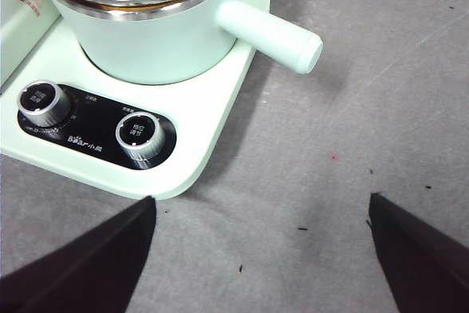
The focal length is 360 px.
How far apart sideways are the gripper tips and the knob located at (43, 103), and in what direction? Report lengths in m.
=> 0.170 meters left
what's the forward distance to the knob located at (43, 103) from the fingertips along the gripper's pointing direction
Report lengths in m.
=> Roughly 0.163 meters
